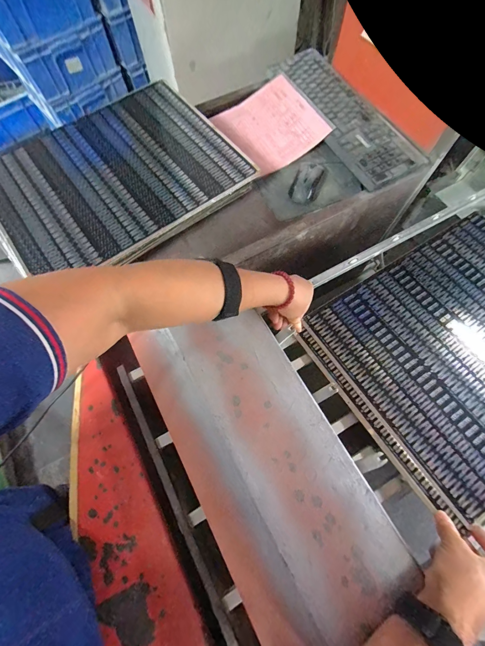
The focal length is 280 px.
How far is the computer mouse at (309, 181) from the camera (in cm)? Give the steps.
Edge pixels: (317, 163), (298, 204)
True span ≈ 9.3 cm
Span in the image = √((317 - 298)² + (204 - 163)²) = 45 px
Depth = focal length · true span / span in the image = 280 · 9.3 / 45 = 57.9 cm
